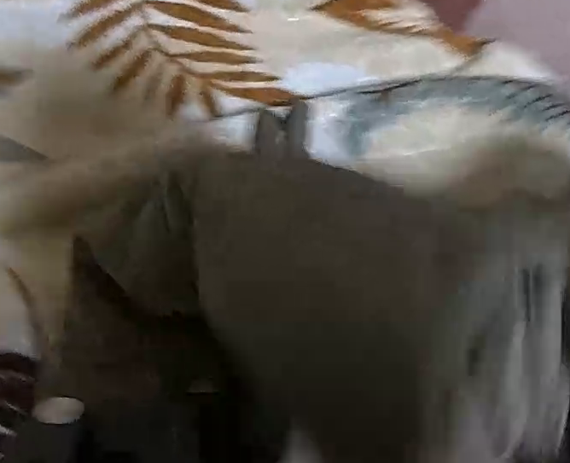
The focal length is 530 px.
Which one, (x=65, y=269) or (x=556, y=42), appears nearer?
(x=65, y=269)

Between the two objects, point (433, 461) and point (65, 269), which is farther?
point (65, 269)

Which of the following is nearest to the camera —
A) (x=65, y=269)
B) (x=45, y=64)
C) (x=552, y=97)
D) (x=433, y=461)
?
(x=433, y=461)

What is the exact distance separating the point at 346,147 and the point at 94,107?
0.13m

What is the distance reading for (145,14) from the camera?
267 mm

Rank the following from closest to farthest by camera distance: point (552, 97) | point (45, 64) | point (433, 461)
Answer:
point (433, 461)
point (45, 64)
point (552, 97)

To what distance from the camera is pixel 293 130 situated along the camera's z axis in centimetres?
25.9

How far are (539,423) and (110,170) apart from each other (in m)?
0.21

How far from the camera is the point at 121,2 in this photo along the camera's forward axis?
0.868 ft

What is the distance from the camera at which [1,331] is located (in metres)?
0.20

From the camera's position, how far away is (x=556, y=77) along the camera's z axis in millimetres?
354

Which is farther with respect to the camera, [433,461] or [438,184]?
[438,184]

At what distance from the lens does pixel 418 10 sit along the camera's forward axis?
0.34m

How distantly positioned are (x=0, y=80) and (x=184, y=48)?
0.10 metres

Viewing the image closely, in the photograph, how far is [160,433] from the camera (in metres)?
0.08

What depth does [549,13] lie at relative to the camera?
0.32 meters

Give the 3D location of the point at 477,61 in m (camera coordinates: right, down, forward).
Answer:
(0.125, -0.111, 0.316)

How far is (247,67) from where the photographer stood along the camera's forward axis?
277 millimetres

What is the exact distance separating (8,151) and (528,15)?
34.8 centimetres

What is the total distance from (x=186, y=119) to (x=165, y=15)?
6.6 centimetres

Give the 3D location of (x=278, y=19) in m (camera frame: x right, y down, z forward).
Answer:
(-0.008, -0.123, 0.293)

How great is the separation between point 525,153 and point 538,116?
3.5 centimetres

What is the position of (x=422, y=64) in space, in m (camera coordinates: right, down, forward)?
(0.084, -0.104, 0.306)
